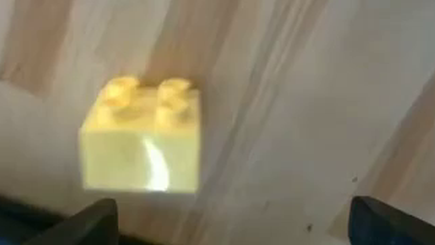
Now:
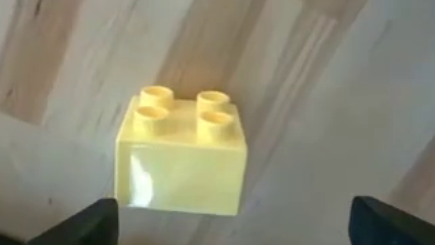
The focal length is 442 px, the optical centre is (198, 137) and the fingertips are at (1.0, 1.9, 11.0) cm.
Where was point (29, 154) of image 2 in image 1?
[41, 125]
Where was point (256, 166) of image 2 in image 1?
[250, 134]
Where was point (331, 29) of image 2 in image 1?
out of view
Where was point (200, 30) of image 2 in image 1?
out of view
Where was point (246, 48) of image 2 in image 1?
[237, 11]
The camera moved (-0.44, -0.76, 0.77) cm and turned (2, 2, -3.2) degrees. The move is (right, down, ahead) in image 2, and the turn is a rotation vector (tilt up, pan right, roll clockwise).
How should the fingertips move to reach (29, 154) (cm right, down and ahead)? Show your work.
Match in image 1: (41, 125)
Lens distortion: small
With the camera's turn undone = (41, 125) rotated by (-2, -2, 3.2) degrees = (24, 131)
Shift in y = 131 - 154 = -23 px
Pixels from centre = 131 - 137 = -6 px
Depth = (focal length * move down - pixels from centre * move ahead) / shift = (442 * (-0.76) - (-6) * 0.77) / (-23) = (-335.92 - (-4.62)) / (-23) = -331.3 / (-23) = 14.4 cm
Right of the camera = (x - centre x) * depth / focal length = (29 - 198) * 14.4 / 442 = -5.5 cm
Down from the camera = (y - centre y) * depth / focal length = (154 - 137) * 14.4 / 442 = 0.6 cm
Offset = (right, down, depth) - fingertips = (-5.5, 0.6, 14.4) - (1.0, 1.9, 11.0) = (-6.5, -1.3, 3.4) cm
Is that point where the fingertips would close? no
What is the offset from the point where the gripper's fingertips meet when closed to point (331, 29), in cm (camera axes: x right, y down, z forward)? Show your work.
Match in image 1: out of view, so can't triangulate
Estimated depth ≈ 12.6 cm
Right of the camera = (x - centre x) * depth / focal length = (331 - 198) * 12.6 / 442 = 3.8 cm
Down from the camera = (y - centre y) * depth / focal length = (29 - 137) * 12.6 / 442 = -3.1 cm
Offset = (right, down, depth) - fingertips = (3.8, -3.1, 12.6) - (1.0, 1.9, 11.0) = (2.8, -5.0, 1.6) cm
Is that point where the fingertips would close? no
